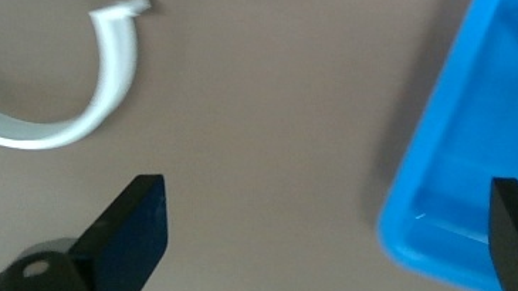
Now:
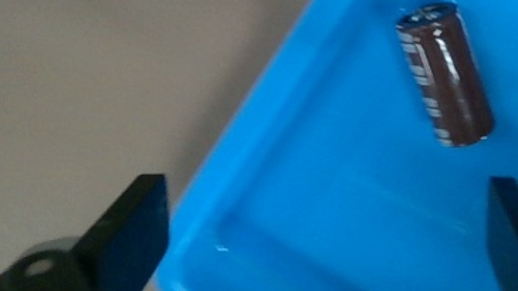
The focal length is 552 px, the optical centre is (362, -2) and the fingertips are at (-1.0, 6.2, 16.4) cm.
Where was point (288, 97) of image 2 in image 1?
[460, 96]
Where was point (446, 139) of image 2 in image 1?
out of view
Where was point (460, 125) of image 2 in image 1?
out of view
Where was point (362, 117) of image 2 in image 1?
[507, 98]
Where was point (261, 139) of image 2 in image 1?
[445, 129]
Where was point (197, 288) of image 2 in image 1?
[414, 246]
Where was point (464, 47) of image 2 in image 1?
out of view
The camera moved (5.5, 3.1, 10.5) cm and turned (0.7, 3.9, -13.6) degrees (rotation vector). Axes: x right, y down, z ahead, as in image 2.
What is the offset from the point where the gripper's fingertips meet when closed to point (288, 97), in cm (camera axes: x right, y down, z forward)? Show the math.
In image 1: (460, 96)
Lens distortion: small
Without the rotation = (460, 96) rotated by (-0.7, -3.9, 13.6) degrees = (396, 118)
Parallax in x = 396 − 288 = 108 px
Pixels from centre = 396 − 362 = 34 px
Depth = (focal length × move right − pixels from centre × move ahead) ÷ parallax = (552 × 5.5 − 34 × 10.5) ÷ 108 = (3036 − 357) ÷ 108 = 2679 ÷ 108 = 24.8 cm
Right of the camera = (x − centre x) × depth ÷ focal length = (288 − 362) × 24.8 ÷ 552 = -3.3 cm
Down from the camera = (y − centre y) × depth ÷ focal length = (97 − (-2)) × 24.8 ÷ 552 = 4.4 cm
Offset = (right, down, depth) − fingertips = (-3.3, 4.4, 24.8) − (-1.0, 6.2, 16.4) = (-2.3, -1.8, 8.4) cm
Would the fingertips close on that exact spot? no
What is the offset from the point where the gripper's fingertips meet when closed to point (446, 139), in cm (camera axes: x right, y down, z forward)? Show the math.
In image 1: out of view, so can't triangulate
Depth ≈ 25.0 cm
Right of the camera = (x − centre x) × depth ÷ focal length = (446 − 362) × 25.0 ÷ 552 = 3.8 cm
Down from the camera = (y − centre y) × depth ÷ focal length = (139 − (-2)) × 25.0 ÷ 552 = 6.4 cm
Offset = (right, down, depth) − fingertips = (3.8, 6.4, 25.0) − (-1.0, 6.2, 16.4) = (4.8, 0.2, 8.6) cm
Would the fingertips close on that exact spot? no
